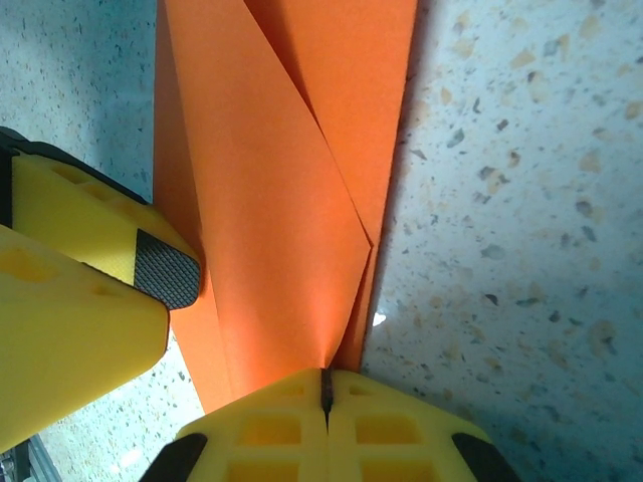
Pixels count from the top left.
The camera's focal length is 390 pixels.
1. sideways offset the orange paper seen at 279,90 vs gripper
1.1 cm to the left.
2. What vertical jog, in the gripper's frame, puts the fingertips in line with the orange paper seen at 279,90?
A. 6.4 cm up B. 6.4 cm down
A
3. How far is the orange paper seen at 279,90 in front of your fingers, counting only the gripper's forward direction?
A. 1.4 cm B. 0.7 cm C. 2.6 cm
C
